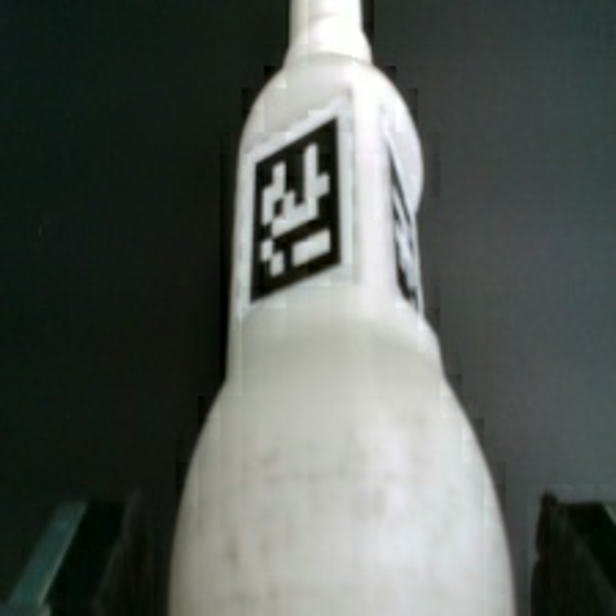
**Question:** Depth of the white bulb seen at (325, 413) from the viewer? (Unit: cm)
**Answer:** 6.6

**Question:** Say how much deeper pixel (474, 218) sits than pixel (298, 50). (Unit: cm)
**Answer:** 2.1

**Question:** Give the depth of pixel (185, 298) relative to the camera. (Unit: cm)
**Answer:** 12.9

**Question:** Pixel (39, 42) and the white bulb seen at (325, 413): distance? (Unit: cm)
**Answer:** 13.8

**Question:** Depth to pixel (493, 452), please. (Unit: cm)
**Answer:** 11.9

